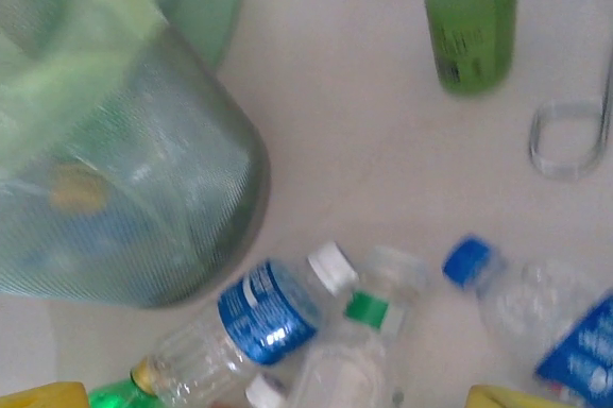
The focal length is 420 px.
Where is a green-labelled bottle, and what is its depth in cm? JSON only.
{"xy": [472, 31], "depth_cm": 23.8}
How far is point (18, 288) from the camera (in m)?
0.24
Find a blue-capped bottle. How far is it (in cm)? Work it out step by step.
Position in the image: (545, 310)
Opposite edges: (514, 360), (574, 268)
Size in pixels = sqrt((574 - 514)^2 + (360 - 268)^2) = 110 px
True size ≈ 5.7 cm
Depth = focal length * true size / size in pixels = 420 * 5.7 / 110 = 21.8 cm
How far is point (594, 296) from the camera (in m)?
0.20
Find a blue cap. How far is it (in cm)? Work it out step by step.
Position in the image: (472, 254)
Opposite edges: (452, 280), (483, 240)
Size in pixels = sqrt((483 - 452)^2 + (280 - 240)^2) = 51 px
True size ≈ 3.0 cm
Depth = focal length * true size / size in pixels = 420 * 3.0 / 51 = 24.7 cm
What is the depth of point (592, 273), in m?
0.24
